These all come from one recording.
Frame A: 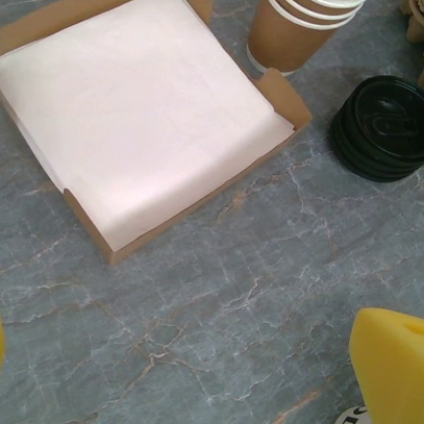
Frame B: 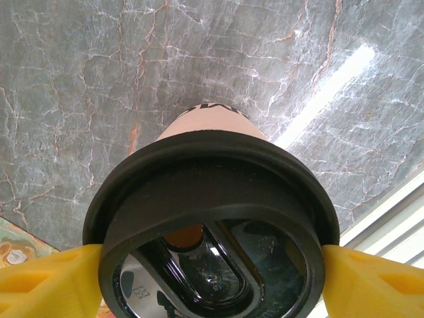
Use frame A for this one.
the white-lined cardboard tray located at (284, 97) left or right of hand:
right
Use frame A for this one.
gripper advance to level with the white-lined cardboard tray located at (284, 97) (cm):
29.6
